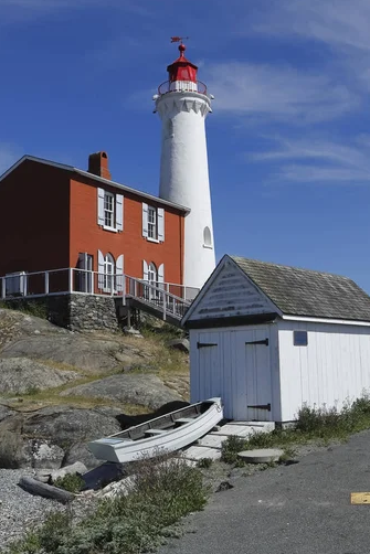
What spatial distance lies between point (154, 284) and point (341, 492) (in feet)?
75.4

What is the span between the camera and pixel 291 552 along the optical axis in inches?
285

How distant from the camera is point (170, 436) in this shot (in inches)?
503

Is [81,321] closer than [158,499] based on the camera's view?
No

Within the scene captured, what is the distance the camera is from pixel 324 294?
57.9 feet

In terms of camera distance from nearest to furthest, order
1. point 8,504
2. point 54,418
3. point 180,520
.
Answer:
1. point 180,520
2. point 8,504
3. point 54,418

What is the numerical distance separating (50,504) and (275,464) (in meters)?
4.13

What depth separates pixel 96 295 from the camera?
28.2 meters

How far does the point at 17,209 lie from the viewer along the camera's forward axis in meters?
31.7

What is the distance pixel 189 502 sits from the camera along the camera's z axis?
9550 mm

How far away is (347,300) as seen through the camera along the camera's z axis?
60.1 feet

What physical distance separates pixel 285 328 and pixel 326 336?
70.0 inches

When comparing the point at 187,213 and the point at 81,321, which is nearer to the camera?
the point at 81,321

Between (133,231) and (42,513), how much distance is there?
857 inches

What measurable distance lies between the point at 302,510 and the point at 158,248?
25.7m

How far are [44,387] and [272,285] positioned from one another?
7916mm

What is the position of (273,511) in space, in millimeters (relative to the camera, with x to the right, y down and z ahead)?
(1183, 3144, 9078)

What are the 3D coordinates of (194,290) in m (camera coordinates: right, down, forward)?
(0.51, 0.71, 34.66)

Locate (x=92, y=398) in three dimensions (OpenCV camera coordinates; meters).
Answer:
(-2.45, 3.22, 17.83)

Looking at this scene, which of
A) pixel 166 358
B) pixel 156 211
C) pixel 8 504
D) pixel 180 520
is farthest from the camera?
pixel 156 211

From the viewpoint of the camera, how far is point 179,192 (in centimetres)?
3639

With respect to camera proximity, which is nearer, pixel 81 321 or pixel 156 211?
pixel 81 321

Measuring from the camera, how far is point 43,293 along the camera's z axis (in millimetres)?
28697
